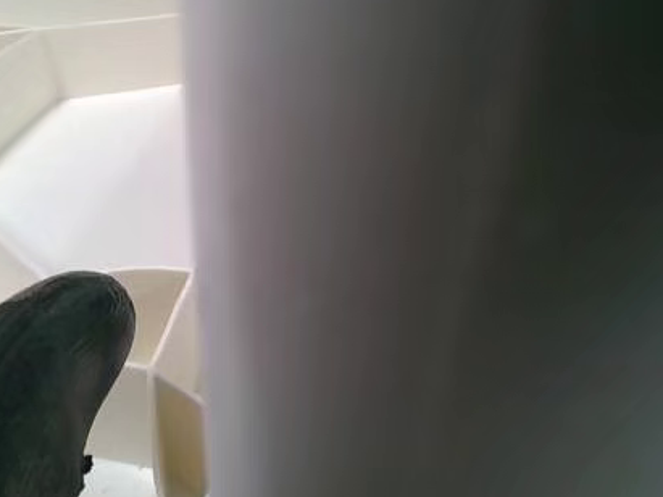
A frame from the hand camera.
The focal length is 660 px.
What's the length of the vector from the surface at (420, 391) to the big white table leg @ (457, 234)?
approximately 1.6cm

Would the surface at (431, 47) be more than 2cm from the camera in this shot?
yes

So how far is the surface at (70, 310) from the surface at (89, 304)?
approximately 0.5cm

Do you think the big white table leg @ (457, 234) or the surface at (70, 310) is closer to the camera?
the big white table leg @ (457, 234)

